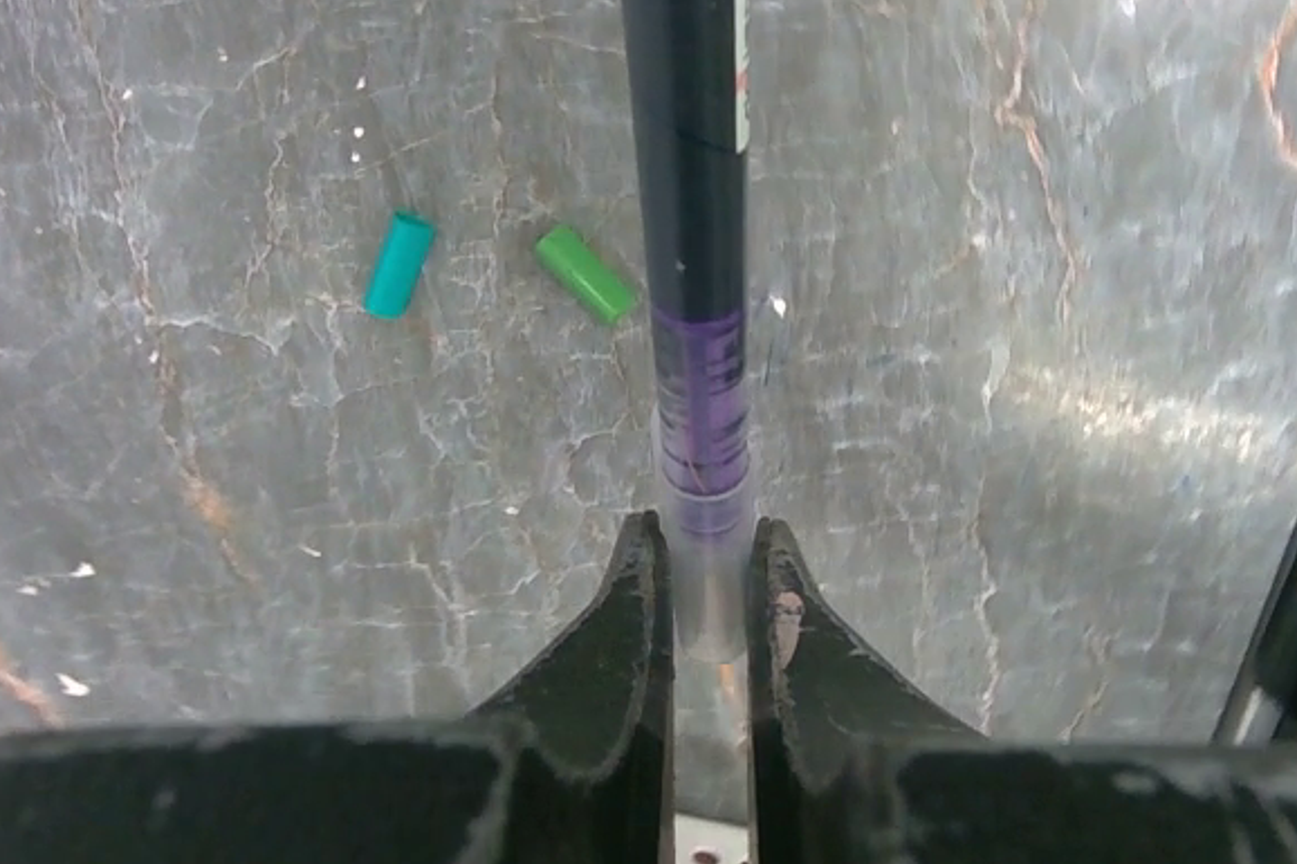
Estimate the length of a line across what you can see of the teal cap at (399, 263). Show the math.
Physical span ≈ 3.2 cm
Opposite edges: (380, 317), (417, 216)
Span in pixels = √((417 − 380)² + (317 − 216)²) = 108 px
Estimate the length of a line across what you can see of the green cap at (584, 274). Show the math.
Physical span ≈ 3.1 cm
Opposite edges: (546, 234), (622, 314)
Span in pixels = √((622 − 546)² + (314 − 234)²) = 110 px
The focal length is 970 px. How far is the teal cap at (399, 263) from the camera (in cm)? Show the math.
Depth = focal length × physical span ÷ span in pixels = 970 × 3.2 ÷ 108 = 28.7 cm
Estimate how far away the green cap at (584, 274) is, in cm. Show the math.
Depth = focal length × physical span ÷ span in pixels = 970 × 3.1 ÷ 110 = 27.3 cm
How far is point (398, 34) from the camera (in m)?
0.272
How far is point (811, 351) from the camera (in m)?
0.283
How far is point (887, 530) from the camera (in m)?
0.295
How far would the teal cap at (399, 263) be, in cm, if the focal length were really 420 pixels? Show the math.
Depth = focal length × physical span ÷ span in pixels = 420 × 3.2 ÷ 108 = 12.4 cm
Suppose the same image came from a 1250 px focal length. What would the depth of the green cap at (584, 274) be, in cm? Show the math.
Depth = focal length × physical span ÷ span in pixels = 1250 × 3.1 ÷ 110 = 35.2 cm
